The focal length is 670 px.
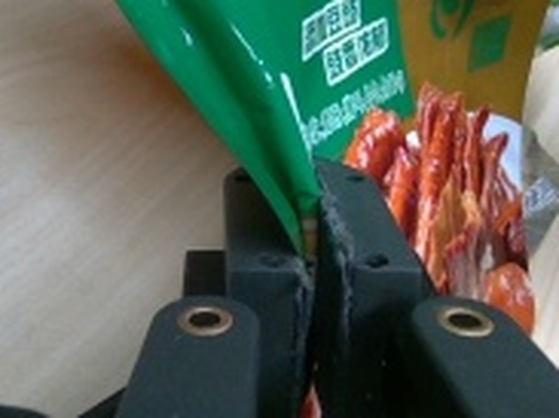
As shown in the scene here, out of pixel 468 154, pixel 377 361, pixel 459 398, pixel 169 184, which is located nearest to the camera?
pixel 459 398

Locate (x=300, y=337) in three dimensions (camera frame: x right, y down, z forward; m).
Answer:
(0.003, 0.016, 0.087)

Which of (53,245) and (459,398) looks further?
(53,245)

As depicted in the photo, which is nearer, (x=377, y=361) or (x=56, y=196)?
(x=377, y=361)

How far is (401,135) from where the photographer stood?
0.493 ft

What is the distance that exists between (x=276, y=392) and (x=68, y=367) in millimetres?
84

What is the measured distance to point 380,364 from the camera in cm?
8.3

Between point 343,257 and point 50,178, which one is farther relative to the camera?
point 50,178

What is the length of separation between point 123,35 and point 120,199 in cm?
7.0

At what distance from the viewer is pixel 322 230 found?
9.4 centimetres

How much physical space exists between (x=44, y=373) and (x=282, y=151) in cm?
9.0

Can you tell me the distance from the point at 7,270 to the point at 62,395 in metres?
0.03

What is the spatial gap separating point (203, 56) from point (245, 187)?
31 millimetres

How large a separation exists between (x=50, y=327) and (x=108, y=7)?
0.12 m

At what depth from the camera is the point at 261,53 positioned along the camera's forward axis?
0.283 ft

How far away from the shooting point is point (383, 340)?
83 mm

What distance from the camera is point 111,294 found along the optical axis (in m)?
0.17

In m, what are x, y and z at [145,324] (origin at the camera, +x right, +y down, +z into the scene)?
(-0.034, 0.029, 0.166)

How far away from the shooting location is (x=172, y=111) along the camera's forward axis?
0.695 ft

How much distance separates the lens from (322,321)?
0.09m

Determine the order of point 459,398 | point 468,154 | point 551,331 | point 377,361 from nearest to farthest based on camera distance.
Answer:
point 459,398
point 377,361
point 468,154
point 551,331

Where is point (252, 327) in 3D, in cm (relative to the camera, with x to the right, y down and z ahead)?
(-0.3, 1.3, 7.2)

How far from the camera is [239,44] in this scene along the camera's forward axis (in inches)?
3.33
